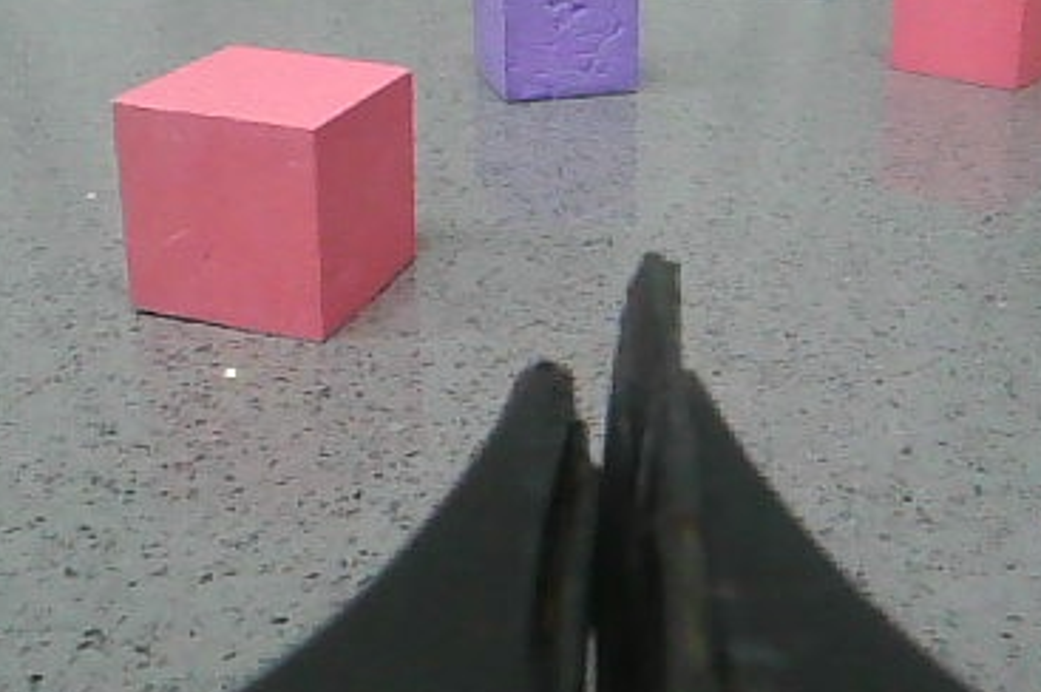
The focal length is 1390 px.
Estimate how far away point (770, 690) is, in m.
0.070
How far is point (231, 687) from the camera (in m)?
0.247
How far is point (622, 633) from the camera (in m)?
0.095
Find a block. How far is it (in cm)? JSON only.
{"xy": [265, 163], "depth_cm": 36.1}
